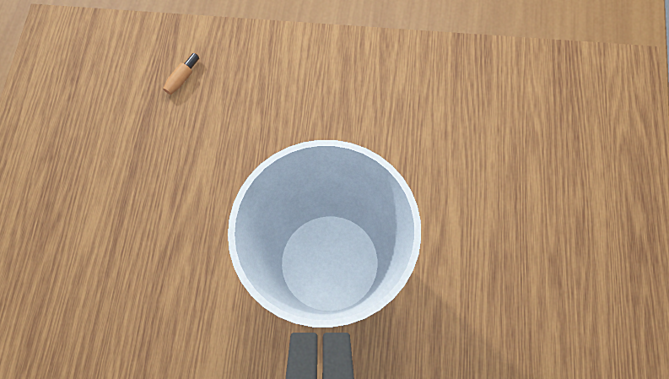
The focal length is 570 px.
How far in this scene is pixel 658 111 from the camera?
0.353 m

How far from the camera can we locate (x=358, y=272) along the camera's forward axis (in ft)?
1.052

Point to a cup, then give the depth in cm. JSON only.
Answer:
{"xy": [324, 233], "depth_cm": 32.9}

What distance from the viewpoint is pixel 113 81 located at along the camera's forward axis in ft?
1.213

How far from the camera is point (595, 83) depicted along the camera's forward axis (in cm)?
36.1

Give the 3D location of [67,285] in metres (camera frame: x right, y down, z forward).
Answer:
(-0.153, 0.055, 0.326)

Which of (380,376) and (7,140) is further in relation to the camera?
(7,140)

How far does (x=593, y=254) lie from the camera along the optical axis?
1.065ft

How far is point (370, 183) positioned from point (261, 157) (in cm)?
9.4

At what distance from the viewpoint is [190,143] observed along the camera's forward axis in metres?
0.354

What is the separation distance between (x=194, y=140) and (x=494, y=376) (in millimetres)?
223

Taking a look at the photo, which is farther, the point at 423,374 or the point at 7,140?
the point at 7,140

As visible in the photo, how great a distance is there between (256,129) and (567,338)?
21.8 cm

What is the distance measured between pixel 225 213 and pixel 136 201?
5.5 centimetres

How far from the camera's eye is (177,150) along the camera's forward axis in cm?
35.2

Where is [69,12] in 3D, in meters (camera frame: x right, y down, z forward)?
(-0.182, -0.121, 0.388)

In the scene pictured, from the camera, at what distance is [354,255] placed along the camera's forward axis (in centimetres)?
32.4

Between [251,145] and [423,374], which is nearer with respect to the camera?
[423,374]

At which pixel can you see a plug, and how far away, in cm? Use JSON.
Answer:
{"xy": [180, 74], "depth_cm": 36.0}
